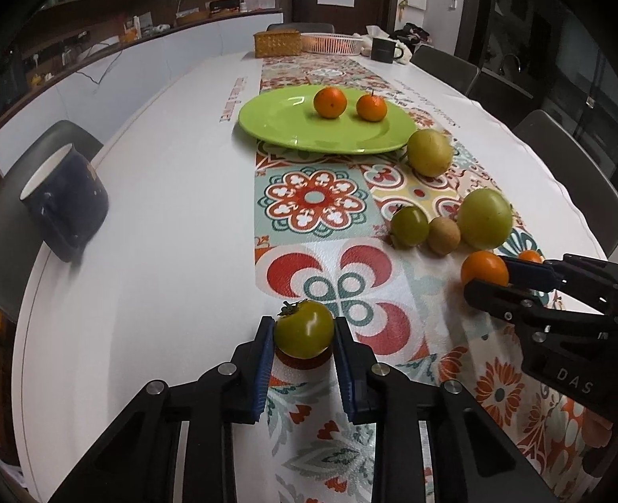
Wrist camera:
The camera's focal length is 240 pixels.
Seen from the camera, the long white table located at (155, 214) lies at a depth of 0.188m.
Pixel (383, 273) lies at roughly 0.158m from the camera.
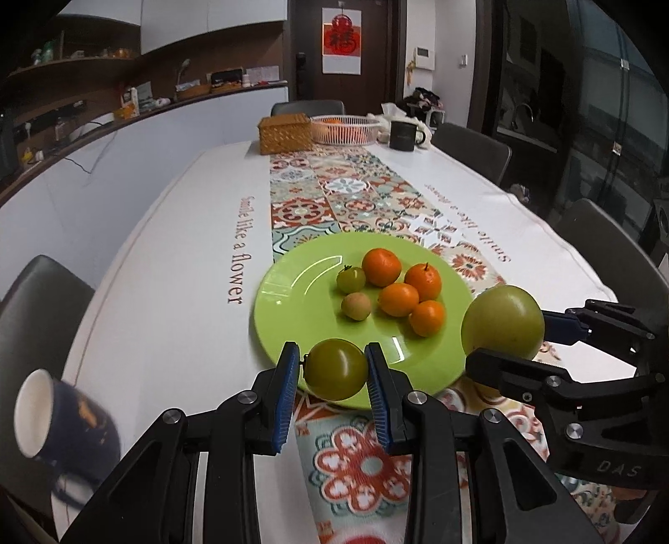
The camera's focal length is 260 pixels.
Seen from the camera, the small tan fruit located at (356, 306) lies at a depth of 0.231m.
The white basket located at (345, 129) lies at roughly 0.690m from the camera.
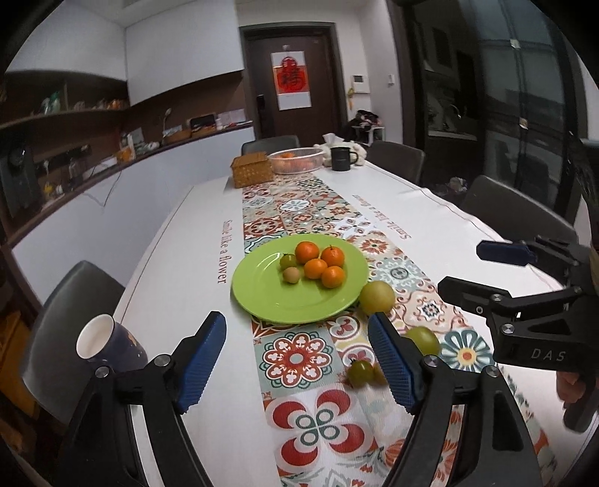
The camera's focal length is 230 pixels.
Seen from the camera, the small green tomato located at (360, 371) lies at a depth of 0.212m.
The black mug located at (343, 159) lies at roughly 0.882m from the camera.
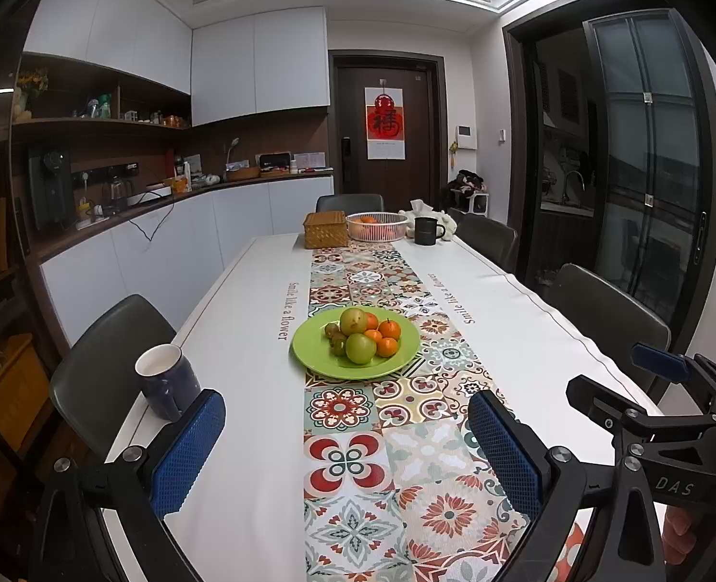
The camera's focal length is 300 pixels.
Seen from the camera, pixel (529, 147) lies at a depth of 1.667m.
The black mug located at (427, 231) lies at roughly 1.069m from the camera.
